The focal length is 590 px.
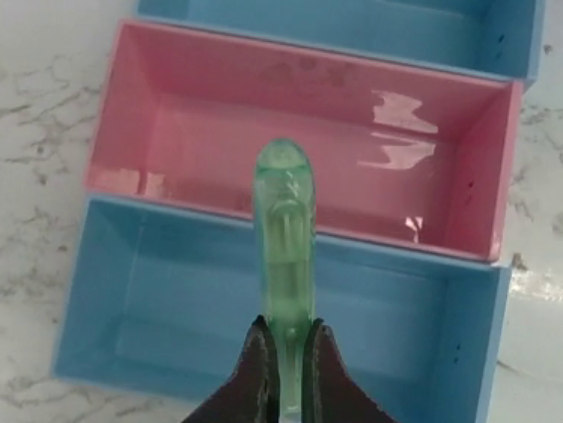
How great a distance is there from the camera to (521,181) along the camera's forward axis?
306 mm

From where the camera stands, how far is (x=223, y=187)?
305mm

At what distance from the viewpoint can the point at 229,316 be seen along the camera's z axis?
0.964 feet

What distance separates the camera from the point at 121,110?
26.5cm

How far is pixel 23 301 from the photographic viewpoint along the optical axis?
0.988 ft

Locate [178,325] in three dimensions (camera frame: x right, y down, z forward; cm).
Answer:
(-5.1, 5.7, 29.3)

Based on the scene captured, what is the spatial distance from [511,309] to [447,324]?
3.9 cm

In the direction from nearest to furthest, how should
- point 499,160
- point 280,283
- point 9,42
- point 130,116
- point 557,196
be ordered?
point 280,283
point 499,160
point 130,116
point 557,196
point 9,42

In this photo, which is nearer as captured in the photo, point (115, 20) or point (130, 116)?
point (130, 116)

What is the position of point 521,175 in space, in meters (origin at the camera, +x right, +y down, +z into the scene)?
(0.126, -0.019, 0.307)

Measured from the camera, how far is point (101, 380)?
24.4 centimetres

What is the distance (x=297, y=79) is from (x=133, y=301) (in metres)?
0.135

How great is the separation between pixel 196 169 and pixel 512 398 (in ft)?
0.646

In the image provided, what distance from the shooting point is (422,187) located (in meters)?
0.303

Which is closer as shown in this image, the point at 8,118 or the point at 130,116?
the point at 130,116

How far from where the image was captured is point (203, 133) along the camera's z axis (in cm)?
31.2

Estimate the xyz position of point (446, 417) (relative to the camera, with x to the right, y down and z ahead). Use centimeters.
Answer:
(7.2, 8.9, 24.7)

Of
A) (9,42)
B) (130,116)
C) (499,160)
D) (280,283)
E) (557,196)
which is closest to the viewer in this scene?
(280,283)

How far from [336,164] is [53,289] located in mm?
158

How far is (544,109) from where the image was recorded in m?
0.314

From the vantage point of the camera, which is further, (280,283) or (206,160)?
(206,160)

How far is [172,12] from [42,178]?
0.355ft

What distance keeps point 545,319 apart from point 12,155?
28.9 cm
